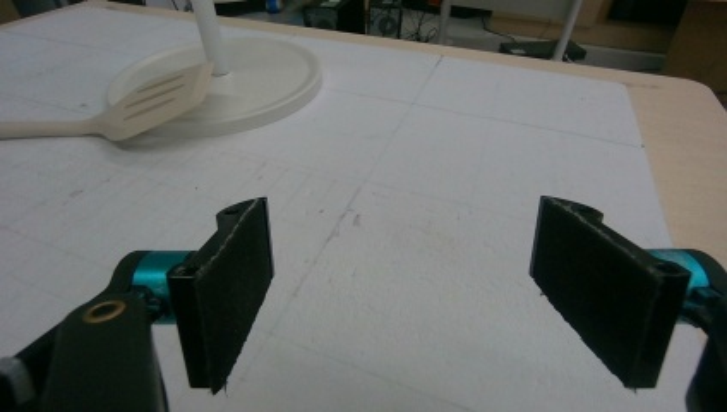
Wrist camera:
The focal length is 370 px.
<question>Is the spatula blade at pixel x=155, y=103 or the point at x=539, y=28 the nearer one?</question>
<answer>the spatula blade at pixel x=155, y=103</answer>
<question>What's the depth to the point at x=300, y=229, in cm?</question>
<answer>23.3 centimeters</answer>
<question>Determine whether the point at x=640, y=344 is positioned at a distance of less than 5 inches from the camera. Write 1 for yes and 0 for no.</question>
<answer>1</answer>
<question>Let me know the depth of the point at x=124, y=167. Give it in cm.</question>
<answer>28.2 centimeters</answer>
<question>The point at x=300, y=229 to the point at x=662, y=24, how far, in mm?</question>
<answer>2555 millimeters</answer>
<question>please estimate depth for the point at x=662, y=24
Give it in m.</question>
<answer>1.955 meters</answer>
